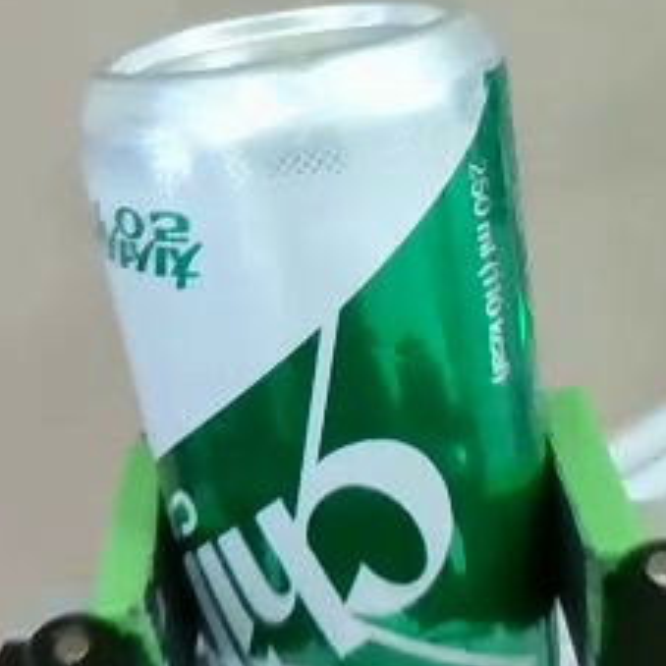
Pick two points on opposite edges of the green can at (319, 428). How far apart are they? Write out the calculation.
Physical size ≈ 4.4 cm
Opposite edges: (151, 447), (535, 406)
Size in the image = √((535 - 151)² + (447 - 406)²) = 386 px
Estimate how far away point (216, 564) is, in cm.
11.7
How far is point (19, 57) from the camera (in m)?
0.393
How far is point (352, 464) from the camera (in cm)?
10.9
